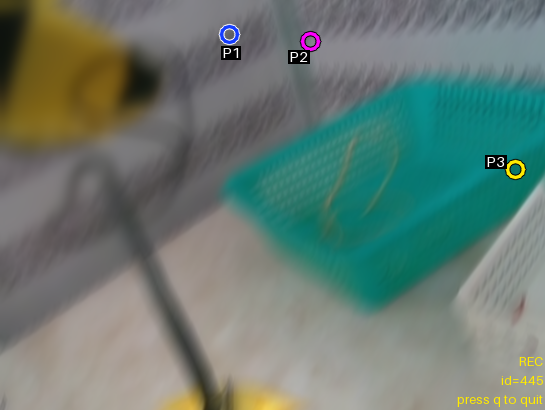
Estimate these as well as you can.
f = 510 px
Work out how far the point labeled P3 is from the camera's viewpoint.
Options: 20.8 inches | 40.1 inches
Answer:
20.8 inches
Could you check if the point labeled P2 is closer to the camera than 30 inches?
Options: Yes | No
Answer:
No
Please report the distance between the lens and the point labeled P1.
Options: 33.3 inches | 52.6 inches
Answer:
33.3 inches
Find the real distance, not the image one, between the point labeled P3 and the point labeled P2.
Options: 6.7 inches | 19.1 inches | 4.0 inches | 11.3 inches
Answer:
19.1 inches
